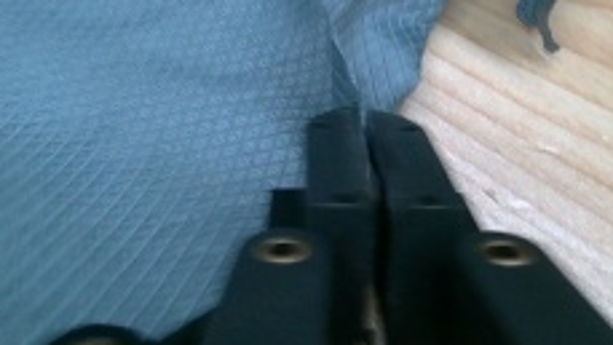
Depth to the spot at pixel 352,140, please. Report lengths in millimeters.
It's about 91mm away.

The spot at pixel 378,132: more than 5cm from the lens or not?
yes

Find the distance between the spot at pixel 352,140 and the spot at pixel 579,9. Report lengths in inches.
Close to 3.3in.

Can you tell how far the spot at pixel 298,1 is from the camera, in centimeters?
Looks like 11.6cm.

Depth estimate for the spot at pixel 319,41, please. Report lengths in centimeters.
Around 11.0cm.

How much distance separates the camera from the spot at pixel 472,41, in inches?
Roughly 5.2in from the viewpoint.

